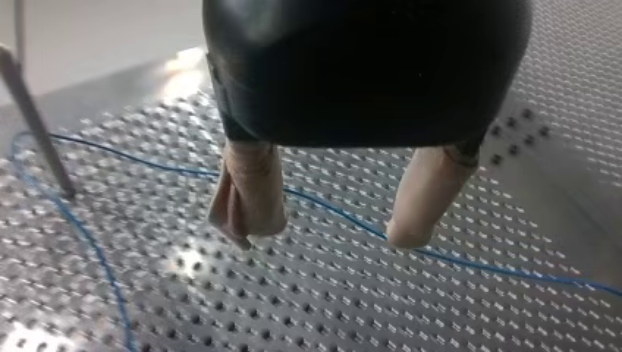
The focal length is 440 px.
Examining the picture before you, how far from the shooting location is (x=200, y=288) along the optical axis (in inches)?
14.26

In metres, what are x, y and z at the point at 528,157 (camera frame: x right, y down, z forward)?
(0.245, -0.037, 0.515)

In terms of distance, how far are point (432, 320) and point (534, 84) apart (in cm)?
37.0

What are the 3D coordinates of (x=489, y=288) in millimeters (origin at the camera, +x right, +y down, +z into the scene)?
(162, 92, 418)

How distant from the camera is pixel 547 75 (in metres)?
0.601

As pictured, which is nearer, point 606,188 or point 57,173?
point 57,173

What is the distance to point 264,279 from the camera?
1.235 feet

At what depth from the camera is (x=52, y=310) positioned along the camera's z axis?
1.088 ft

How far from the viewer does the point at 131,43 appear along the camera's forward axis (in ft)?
1.583

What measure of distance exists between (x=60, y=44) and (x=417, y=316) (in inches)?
17.47

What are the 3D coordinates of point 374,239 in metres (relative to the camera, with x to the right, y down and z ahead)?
(0.055, 0.047, 0.419)

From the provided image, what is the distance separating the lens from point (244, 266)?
379 millimetres

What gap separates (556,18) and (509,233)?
16.25 inches

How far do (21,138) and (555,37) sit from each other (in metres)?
0.683

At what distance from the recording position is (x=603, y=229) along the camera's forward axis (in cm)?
48.2

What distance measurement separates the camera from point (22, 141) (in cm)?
39.7

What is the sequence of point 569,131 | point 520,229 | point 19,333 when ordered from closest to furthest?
point 19,333 → point 520,229 → point 569,131

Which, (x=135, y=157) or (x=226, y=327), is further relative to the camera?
(x=135, y=157)

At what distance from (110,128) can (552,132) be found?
49.6 centimetres

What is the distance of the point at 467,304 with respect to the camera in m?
0.404

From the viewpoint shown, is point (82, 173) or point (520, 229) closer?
point (82, 173)

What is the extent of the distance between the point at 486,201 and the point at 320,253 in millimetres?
194

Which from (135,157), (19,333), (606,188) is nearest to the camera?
(19,333)
